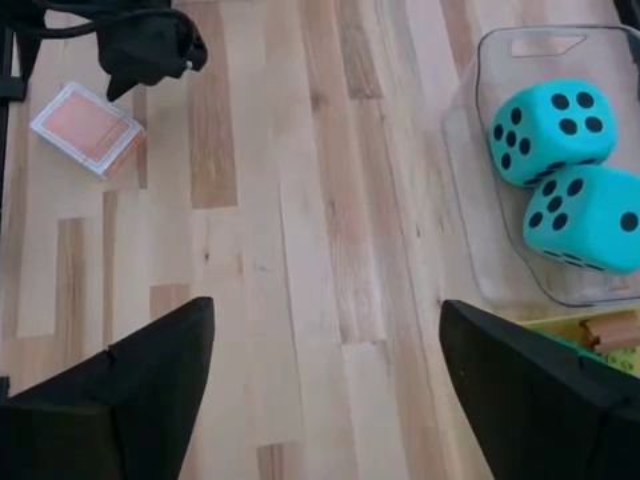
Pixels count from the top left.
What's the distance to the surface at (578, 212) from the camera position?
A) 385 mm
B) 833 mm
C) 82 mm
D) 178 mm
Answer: A)
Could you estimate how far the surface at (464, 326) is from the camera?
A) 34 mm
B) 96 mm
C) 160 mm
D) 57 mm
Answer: B)
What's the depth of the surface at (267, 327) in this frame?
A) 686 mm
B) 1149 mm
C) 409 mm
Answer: C)
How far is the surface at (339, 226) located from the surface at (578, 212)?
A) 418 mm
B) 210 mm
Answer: B)
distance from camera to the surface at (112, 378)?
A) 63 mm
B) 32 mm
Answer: A)
